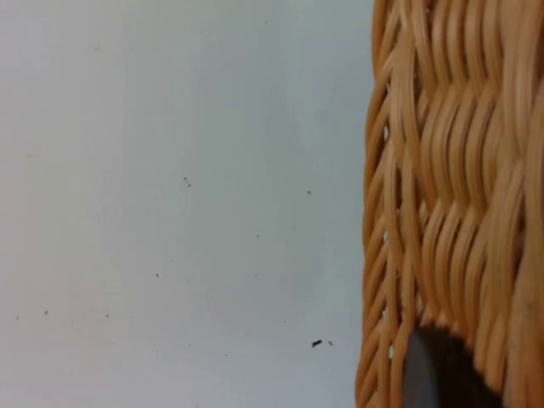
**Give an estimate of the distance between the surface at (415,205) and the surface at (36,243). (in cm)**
23.1 centimetres

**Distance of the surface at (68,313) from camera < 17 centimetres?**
no

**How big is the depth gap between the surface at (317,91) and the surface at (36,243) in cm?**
9.2 centimetres

